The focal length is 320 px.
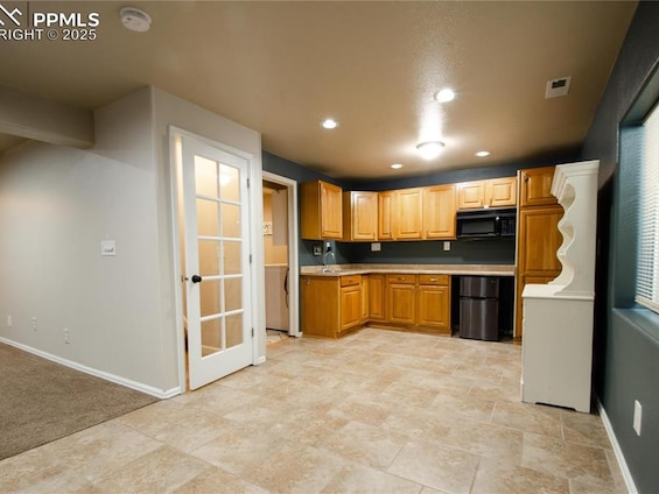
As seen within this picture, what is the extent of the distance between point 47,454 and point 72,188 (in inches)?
90.9

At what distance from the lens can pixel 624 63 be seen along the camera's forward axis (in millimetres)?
1864

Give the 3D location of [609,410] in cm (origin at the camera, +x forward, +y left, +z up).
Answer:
(205, -179, -105)

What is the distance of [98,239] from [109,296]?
0.52 m

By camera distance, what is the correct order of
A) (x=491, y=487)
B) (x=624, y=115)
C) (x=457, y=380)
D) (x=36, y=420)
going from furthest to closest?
(x=457, y=380)
(x=36, y=420)
(x=624, y=115)
(x=491, y=487)

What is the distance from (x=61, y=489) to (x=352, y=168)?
436cm

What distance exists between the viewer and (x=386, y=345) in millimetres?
4046

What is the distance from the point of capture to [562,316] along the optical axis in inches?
92.8

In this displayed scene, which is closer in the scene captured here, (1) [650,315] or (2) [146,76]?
(1) [650,315]

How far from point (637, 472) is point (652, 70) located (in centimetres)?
181

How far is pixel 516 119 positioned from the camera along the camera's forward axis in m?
3.02

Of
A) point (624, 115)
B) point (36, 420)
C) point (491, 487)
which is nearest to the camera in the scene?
point (491, 487)

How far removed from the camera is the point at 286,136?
345 centimetres

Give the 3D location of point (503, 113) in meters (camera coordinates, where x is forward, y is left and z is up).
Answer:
(2.89, -1.57, 1.21)

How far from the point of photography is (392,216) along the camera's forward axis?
5.18m

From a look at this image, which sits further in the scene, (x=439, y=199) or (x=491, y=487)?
(x=439, y=199)

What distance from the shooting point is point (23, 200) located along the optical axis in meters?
3.62

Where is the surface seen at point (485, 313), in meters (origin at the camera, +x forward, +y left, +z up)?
(4.23, -2.08, -0.89)

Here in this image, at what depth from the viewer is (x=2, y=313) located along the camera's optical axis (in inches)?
162

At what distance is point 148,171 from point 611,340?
346 centimetres

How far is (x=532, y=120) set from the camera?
3053 mm

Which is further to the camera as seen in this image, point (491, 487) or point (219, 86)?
point (219, 86)

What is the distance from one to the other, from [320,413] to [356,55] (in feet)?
8.04
